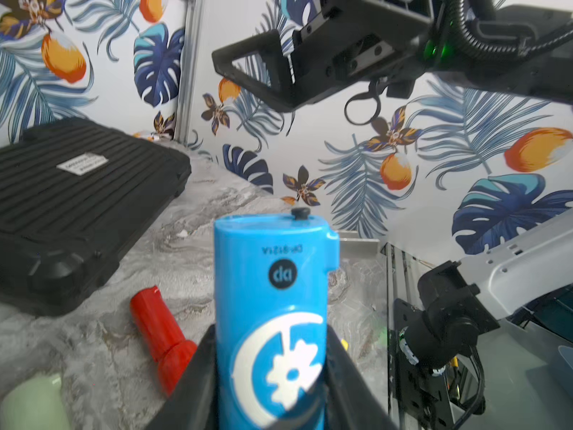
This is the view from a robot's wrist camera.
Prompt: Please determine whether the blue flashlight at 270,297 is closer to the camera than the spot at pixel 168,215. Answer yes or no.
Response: Yes.

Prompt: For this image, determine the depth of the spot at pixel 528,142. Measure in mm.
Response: 511 mm.

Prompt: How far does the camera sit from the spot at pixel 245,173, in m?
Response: 0.78 m.

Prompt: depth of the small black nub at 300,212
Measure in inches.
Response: 3 in.

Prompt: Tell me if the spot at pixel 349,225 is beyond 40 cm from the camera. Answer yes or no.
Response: Yes.

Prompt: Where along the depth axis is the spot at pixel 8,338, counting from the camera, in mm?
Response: 238 mm.

